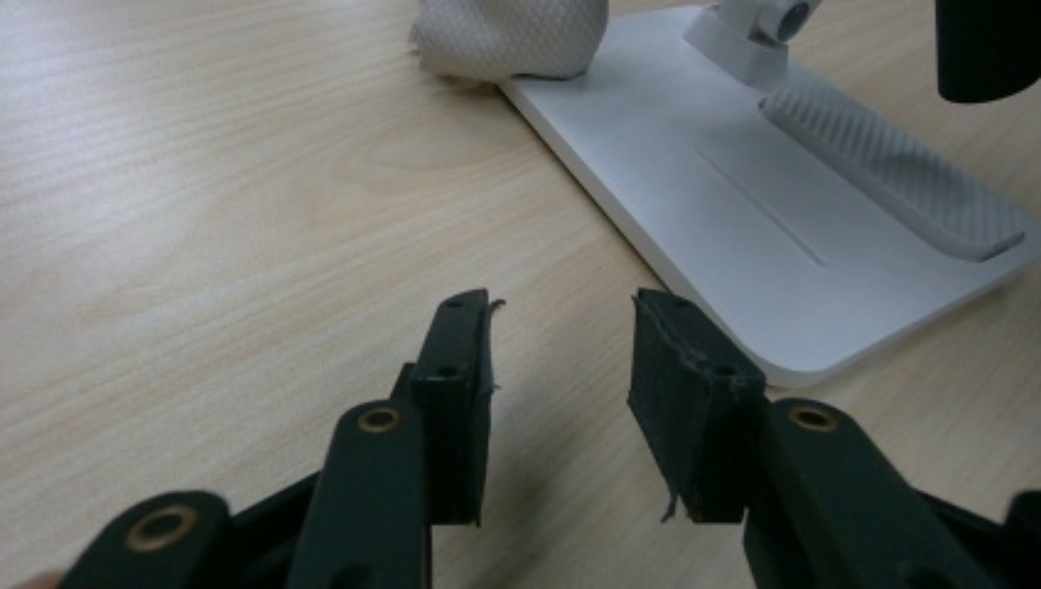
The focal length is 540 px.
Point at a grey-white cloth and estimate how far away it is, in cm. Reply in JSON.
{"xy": [487, 40], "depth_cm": 17.8}
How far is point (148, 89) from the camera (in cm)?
18.3
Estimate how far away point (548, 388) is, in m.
0.128
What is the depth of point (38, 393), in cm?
11.1
